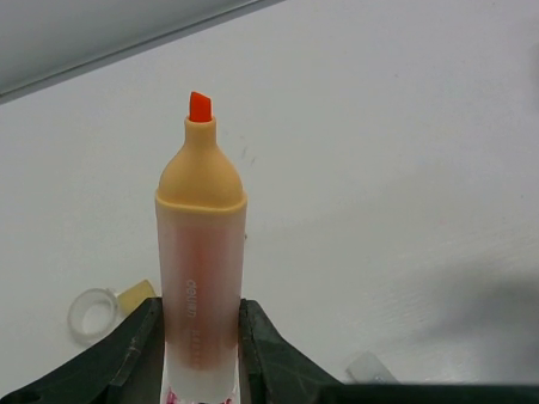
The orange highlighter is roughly 0.9 in across.
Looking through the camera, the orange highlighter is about 4.3 in away.
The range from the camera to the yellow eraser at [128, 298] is 17.0 in.
